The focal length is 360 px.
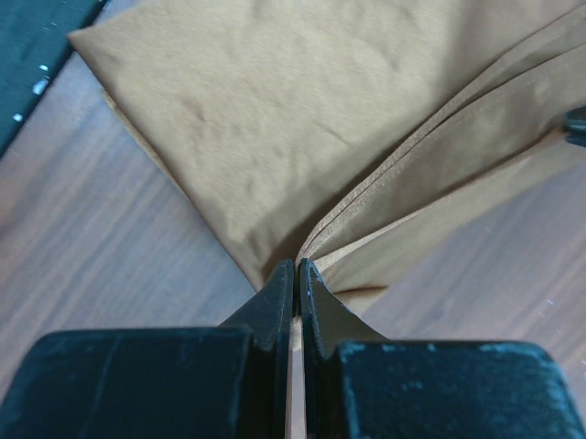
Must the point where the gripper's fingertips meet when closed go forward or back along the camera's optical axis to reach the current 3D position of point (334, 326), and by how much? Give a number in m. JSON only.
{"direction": "back", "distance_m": 0.069}

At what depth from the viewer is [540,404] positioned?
3.0 cm

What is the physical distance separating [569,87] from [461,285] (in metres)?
0.139

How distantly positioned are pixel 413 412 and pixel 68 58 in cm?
17.4

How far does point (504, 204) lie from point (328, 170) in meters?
0.127

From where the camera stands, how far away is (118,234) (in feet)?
0.564

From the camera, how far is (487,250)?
0.241 meters

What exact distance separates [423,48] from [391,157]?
5.7 centimetres

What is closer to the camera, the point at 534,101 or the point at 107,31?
the point at 107,31

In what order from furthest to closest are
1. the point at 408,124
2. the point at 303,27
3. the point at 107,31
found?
the point at 408,124 > the point at 303,27 > the point at 107,31

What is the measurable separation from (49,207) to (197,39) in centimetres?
9.9

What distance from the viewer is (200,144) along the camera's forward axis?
0.165 m

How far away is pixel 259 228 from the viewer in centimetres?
18.5

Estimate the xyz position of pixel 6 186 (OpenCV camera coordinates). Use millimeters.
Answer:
(-126, -17, 152)

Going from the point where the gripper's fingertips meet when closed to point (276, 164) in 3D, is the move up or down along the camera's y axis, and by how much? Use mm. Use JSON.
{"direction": "up", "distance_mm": 48}

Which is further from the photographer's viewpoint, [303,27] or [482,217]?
[482,217]

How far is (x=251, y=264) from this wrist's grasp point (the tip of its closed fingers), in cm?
4.7

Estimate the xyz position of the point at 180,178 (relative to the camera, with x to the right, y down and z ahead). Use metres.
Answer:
(-0.055, -0.022, 0.166)

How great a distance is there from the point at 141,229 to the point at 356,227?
0.110 m

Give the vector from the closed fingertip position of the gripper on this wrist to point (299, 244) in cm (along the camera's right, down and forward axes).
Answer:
(0.1, -0.7, 4.6)

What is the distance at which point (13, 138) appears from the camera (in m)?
0.147

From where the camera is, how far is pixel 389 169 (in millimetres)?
197

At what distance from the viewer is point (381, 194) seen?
20.0cm

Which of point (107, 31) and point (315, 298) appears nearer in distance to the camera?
point (315, 298)

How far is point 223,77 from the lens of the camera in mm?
160

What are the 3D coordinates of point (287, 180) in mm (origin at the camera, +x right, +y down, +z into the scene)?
(-7, -23, 183)

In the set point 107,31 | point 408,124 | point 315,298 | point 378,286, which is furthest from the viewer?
point 378,286
